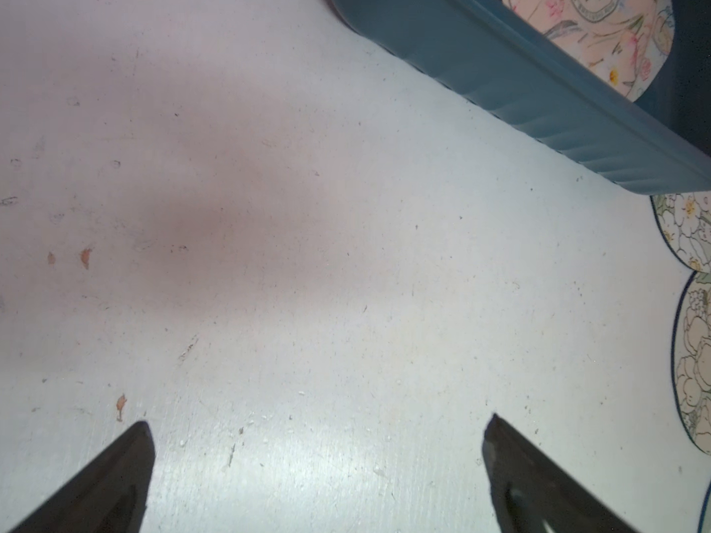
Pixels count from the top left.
Of the white table located at <248, 216> and point <452, 175>, the one nearer the lens is the white table located at <248, 216>.
Measured point to point, point <436, 112> and the white table located at <248, 216> are 0.138 meters apart.
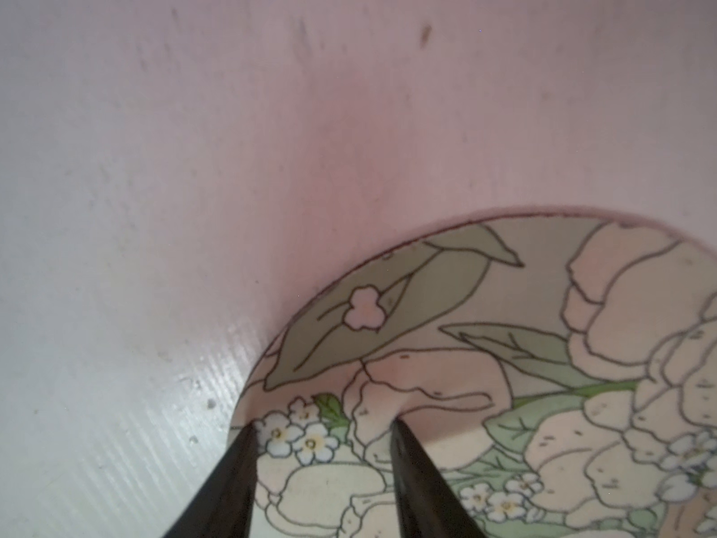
Measured point to point, the floral coaster located at <563, 349> and point <418, 213> are 0.056 meters apart.
